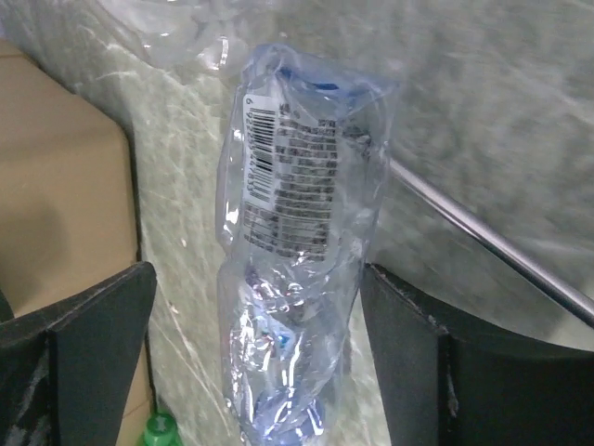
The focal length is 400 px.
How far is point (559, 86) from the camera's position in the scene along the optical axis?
9.5 centimetres

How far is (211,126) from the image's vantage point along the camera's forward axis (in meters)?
0.189

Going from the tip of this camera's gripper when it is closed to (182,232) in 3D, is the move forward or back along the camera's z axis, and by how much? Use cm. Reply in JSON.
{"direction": "forward", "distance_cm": 9.8}

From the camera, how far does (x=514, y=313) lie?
12.2cm

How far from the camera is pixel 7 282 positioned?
0.213m

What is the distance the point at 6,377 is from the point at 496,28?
0.125 metres

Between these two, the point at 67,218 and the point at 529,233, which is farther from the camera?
the point at 67,218

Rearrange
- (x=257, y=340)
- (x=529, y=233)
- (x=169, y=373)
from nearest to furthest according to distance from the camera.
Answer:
(x=529, y=233), (x=257, y=340), (x=169, y=373)

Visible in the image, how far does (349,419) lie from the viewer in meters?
0.197

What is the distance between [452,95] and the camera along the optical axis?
0.111 metres

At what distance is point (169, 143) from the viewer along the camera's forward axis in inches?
8.66

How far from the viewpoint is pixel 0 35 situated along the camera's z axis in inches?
13.93

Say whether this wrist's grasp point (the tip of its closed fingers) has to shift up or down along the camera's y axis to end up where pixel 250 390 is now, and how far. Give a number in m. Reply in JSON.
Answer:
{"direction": "down", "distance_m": 0.044}

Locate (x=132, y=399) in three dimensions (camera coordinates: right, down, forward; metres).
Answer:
(-0.162, 0.173, 0.385)

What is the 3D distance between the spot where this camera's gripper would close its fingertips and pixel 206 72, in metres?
0.094

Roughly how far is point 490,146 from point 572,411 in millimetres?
76

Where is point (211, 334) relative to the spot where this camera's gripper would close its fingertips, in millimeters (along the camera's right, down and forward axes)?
(-45, 58, 123)

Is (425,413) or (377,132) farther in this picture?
(377,132)

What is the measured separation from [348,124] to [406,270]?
0.061m

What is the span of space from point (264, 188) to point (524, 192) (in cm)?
6.9

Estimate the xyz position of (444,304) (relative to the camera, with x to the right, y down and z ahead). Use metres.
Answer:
(0.036, 0.020, 0.102)

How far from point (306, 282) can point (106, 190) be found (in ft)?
0.558

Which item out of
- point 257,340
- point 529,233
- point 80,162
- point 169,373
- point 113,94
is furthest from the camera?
point 169,373

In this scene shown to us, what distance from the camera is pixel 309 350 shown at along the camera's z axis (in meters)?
0.139

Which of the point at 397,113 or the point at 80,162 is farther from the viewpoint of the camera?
the point at 80,162

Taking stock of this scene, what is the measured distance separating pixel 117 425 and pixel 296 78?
10.7 centimetres

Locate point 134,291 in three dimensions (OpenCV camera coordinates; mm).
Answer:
(-51, 21, 123)
